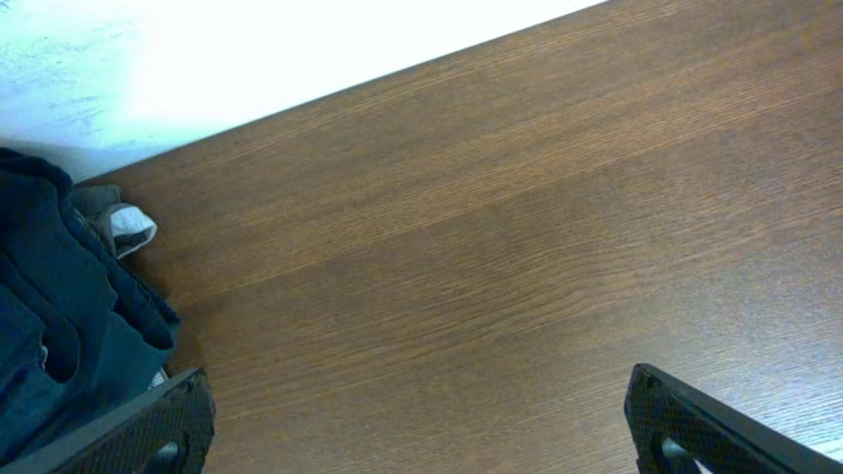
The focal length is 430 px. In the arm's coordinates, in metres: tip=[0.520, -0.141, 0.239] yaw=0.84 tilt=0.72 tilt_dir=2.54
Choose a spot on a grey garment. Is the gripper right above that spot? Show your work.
Grey garment: pixel (124, 225)
Going straight down, the gripper lands at: (455, 361)
Error right in the picture ≈ -0.277 m
Error up in the picture ≈ 0.107 m
Picture right, in the arm's axes = (cos(yaw), sin(yaw)) = (cos(0.84), sin(0.84)) = (0.667, 0.745)
Picture up, in the arm's axes = (-sin(yaw), cos(yaw)) = (-0.745, 0.667)
Move = error right × picture right + error up × picture up = -0.277 × (0.667, 0.745) + 0.107 × (-0.745, 0.667) = (-0.264, -0.135) m
Target = tip + move = (0.520, -0.141) + (-0.264, -0.135) = (0.256, -0.276) m
Distance to move = √((-0.264)² + (-0.135)²) = 0.297 m
Lined up (within 0.02 m)? 0.297 ≥ 0.02, so no
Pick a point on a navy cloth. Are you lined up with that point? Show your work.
Navy cloth: pixel (88, 324)
Going straight down, the gripper lands at: (455, 361)
Error right in the picture ≈ -0.264 m
Error up in the picture ≈ 0.024 m
Picture right, in the arm's axes = (cos(yaw), sin(yaw)) = (cos(0.84), sin(0.84)) = (0.667, 0.745)
Picture up, in the arm's axes = (-sin(yaw), cos(yaw)) = (-0.745, 0.667)
Move = error right × picture right + error up × picture up = -0.264 × (0.667, 0.745) + 0.024 × (-0.745, 0.667) = (-0.194, -0.181) m
Target = tip + move = (0.520, -0.141) + (-0.194, -0.181) = (0.326, -0.322) m
Distance to move = √((-0.194)² + (-0.181)²) = 0.265 m
Lined up (within 0.02 m)? 0.265 ≥ 0.02, so no
